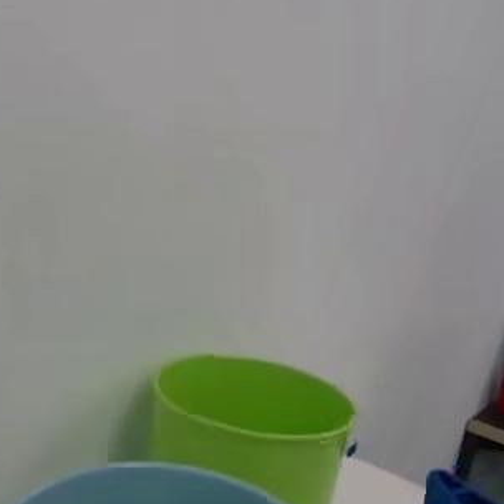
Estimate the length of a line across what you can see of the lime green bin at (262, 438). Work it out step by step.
Real size: about 15.6 cm
Edge pixels: (154, 383), (338, 462)
Size in pixels = sqrt((338 - 154)^2 + (462 - 383)^2) = 200 px
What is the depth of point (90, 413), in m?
0.506
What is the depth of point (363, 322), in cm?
81.4
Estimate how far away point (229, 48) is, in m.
0.508
